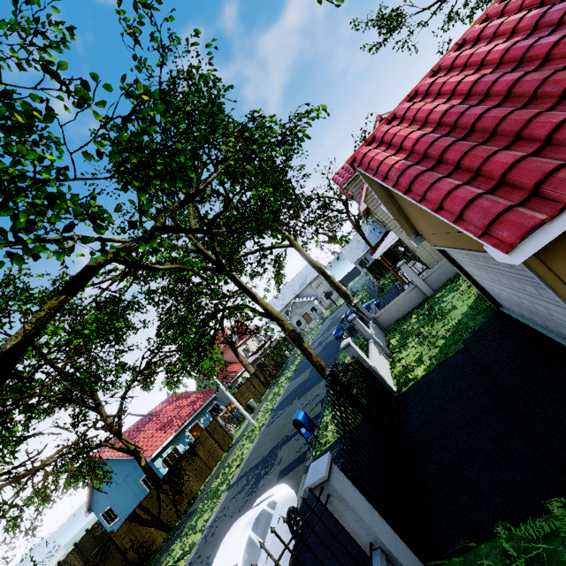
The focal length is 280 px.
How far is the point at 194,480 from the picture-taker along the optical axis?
19.2 m

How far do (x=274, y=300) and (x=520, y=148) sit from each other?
5926 centimetres

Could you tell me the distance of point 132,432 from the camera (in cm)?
2683

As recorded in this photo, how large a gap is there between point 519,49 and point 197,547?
1842 cm

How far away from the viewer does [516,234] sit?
9.25ft

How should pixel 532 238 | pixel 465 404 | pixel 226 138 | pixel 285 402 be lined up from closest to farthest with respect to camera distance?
pixel 532 238, pixel 226 138, pixel 465 404, pixel 285 402

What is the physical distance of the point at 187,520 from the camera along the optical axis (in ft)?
52.2

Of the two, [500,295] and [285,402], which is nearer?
[500,295]

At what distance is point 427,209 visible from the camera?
4059 millimetres

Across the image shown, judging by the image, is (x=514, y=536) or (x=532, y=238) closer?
(x=532, y=238)

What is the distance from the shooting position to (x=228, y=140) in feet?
18.9

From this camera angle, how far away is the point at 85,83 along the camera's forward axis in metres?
2.99

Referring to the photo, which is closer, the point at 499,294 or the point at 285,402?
the point at 499,294

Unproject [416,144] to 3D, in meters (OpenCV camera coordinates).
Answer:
(2.25, -2.34, 4.78)

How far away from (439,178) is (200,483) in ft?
75.5

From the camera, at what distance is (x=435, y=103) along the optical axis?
494 cm

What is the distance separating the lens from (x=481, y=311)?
9.68 metres

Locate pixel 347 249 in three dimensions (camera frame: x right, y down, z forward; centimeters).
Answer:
(1246, -645, 5500)

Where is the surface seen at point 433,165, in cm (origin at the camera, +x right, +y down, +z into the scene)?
(229, -178, 429)

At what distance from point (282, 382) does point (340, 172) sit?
20.3 meters

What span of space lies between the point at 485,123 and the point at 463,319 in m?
8.14

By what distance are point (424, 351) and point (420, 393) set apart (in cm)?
239

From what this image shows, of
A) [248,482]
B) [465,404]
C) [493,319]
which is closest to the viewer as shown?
[465,404]
